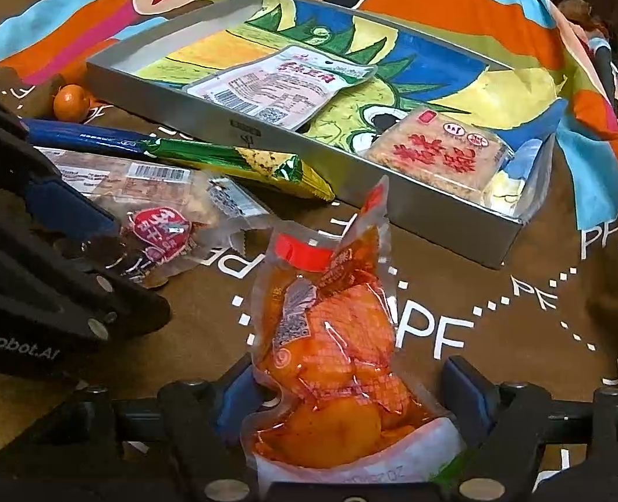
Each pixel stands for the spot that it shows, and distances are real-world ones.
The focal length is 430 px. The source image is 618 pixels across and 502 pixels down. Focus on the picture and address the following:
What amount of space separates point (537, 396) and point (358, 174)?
0.519 feet

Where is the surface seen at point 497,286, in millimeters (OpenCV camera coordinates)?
(91, 17, 196)

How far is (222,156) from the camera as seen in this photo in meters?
0.211

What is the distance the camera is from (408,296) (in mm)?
185

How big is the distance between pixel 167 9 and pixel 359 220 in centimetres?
41.1

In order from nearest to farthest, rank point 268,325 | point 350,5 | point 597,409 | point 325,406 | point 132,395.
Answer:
1. point 597,409
2. point 325,406
3. point 132,395
4. point 268,325
5. point 350,5

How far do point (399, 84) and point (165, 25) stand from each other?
8.90 inches

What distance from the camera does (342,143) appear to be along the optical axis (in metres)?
0.286

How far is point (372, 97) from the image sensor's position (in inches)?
13.36

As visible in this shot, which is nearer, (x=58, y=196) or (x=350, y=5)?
(x=58, y=196)

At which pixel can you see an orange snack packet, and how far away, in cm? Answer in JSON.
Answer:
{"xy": [333, 342], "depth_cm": 12.6}

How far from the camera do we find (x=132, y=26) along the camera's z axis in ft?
1.258

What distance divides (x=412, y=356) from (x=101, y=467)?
4.98 inches

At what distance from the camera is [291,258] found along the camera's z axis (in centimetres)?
19.6

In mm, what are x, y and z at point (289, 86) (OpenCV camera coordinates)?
(-17, -129, 325)

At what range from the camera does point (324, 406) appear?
4.52 inches

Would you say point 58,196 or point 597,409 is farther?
point 58,196

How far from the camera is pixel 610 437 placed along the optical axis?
0.192 ft
